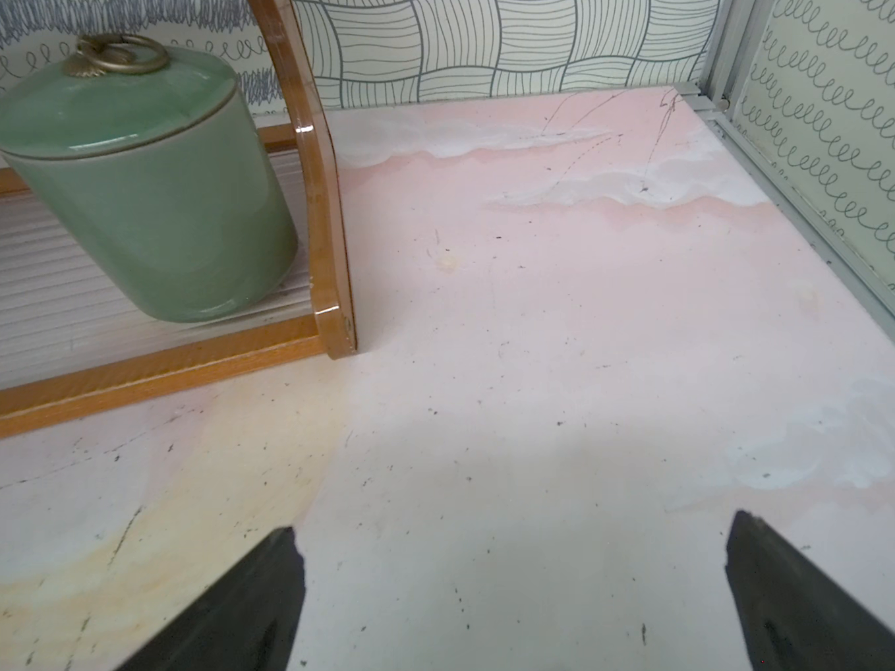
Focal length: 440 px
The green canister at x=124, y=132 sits 17.0 centimetres from the gripper's fingertips.
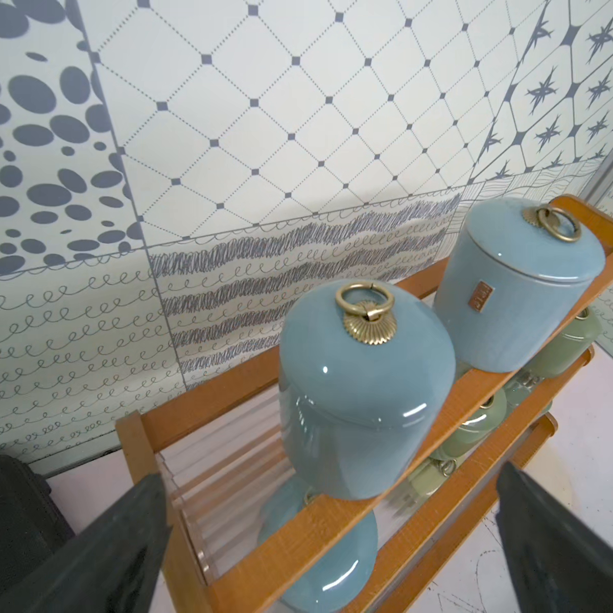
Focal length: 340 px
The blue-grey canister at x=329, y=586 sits 14.3 centimetres from the gripper's fingertips.
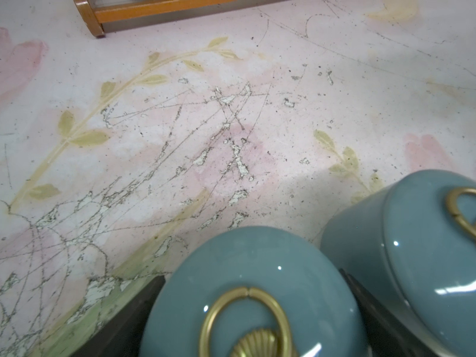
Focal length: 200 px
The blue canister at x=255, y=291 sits 4.1 centimetres from the gripper's fingertips.
